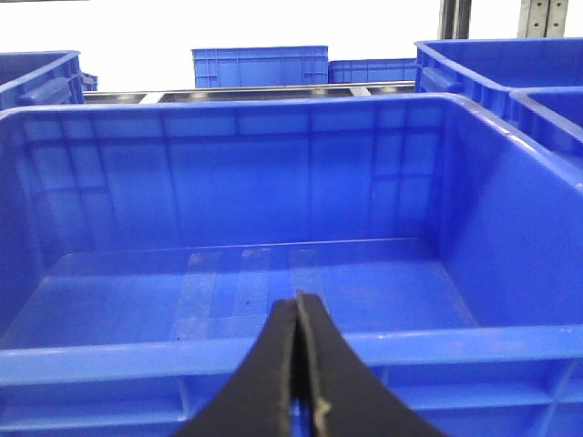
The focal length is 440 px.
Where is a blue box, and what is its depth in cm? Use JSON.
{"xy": [261, 66], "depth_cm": 118.7}
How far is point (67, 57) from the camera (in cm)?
61.3
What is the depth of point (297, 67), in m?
1.193
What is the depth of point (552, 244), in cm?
26.8
